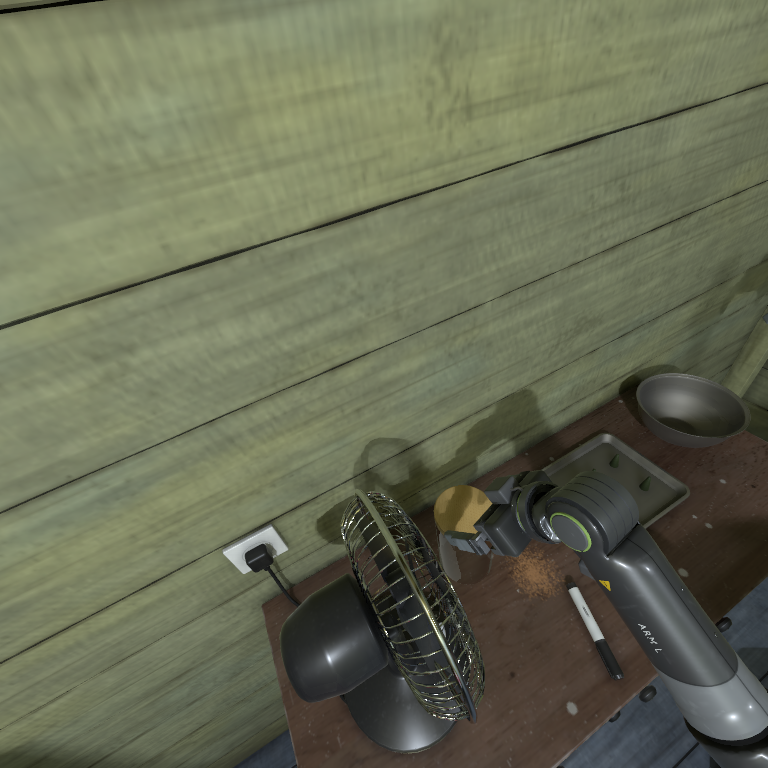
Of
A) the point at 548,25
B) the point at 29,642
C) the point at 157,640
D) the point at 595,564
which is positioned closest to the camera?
the point at 595,564

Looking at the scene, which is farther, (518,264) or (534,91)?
(518,264)

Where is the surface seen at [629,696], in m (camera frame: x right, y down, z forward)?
(0.361, 0.460, 0.536)

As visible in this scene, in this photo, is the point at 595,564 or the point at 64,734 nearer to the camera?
the point at 595,564

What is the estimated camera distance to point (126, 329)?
35.6 cm

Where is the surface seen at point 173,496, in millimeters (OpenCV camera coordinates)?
(-282, 151, 488)

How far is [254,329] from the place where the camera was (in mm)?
416

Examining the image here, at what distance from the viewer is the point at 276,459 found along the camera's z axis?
1.763 feet

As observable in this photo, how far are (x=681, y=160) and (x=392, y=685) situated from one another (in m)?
0.956

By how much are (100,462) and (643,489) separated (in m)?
0.937

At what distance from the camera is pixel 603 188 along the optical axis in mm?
550

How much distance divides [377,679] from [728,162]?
1.073 meters

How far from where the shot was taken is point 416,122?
378 mm

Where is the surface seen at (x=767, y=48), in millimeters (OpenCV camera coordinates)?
(581, -508, 552)

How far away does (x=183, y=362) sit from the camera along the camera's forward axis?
0.399m

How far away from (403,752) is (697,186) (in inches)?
40.84

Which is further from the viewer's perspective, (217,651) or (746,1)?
(217,651)

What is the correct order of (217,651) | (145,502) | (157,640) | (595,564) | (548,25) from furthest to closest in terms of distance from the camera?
(217,651), (157,640), (145,502), (548,25), (595,564)

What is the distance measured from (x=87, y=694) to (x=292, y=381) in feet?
2.210

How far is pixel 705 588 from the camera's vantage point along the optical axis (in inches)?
24.42

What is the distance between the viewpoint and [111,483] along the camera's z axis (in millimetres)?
436

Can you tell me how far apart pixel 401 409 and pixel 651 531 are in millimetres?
551

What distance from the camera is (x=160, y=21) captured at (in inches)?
10.33
